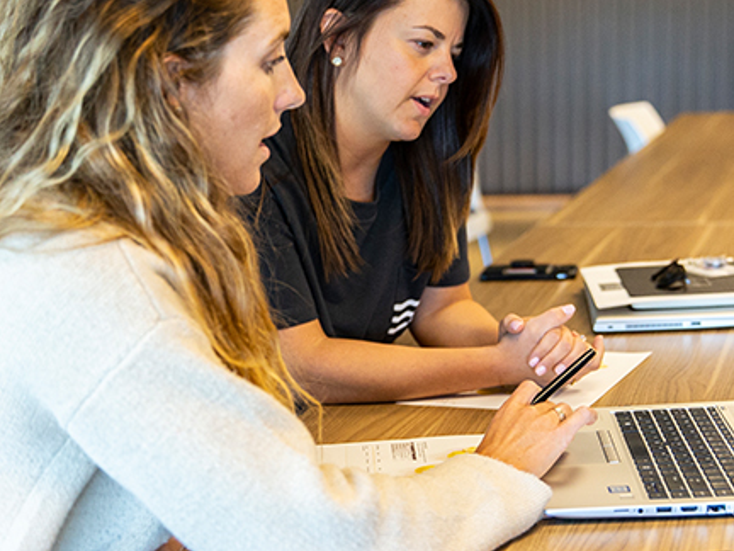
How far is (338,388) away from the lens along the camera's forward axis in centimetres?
152

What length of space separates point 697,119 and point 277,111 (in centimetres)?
441

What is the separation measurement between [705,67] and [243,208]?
6.43 meters

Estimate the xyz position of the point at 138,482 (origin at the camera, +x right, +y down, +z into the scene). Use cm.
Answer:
(-17, 15, 83)

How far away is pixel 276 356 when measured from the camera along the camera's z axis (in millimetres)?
1071

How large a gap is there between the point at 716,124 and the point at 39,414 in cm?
448

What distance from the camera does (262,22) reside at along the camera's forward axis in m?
0.98

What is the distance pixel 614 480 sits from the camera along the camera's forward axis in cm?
113

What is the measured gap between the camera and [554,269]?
218cm

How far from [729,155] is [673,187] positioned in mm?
757

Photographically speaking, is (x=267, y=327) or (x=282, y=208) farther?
(x=282, y=208)

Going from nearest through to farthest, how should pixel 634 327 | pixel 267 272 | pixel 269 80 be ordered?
1. pixel 269 80
2. pixel 267 272
3. pixel 634 327

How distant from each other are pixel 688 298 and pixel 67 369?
1258 millimetres

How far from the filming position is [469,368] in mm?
1533

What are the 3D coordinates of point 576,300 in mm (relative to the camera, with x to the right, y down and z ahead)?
(376, 44, 2002)

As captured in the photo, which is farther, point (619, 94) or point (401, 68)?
point (619, 94)

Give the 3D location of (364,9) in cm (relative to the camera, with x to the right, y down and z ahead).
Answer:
(0, -39, 164)

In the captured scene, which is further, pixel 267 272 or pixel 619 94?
pixel 619 94

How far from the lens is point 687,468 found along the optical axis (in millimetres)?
1155

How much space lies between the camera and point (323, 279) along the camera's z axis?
168 cm

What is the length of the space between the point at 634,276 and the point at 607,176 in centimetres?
153

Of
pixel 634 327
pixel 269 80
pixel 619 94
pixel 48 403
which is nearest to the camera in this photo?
pixel 48 403

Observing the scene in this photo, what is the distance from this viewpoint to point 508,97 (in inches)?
300
